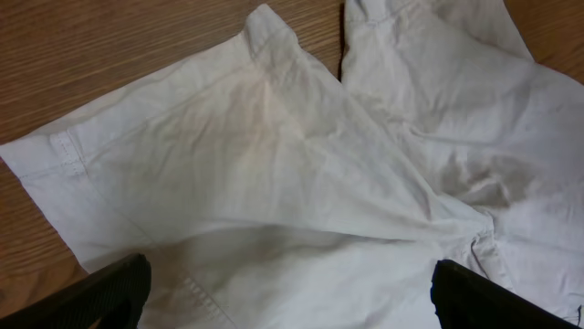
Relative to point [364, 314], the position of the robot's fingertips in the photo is higher.
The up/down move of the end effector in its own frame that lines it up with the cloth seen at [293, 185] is 7 cm down.
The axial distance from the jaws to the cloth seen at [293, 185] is 18 cm.
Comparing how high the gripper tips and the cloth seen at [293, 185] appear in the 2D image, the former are lower.
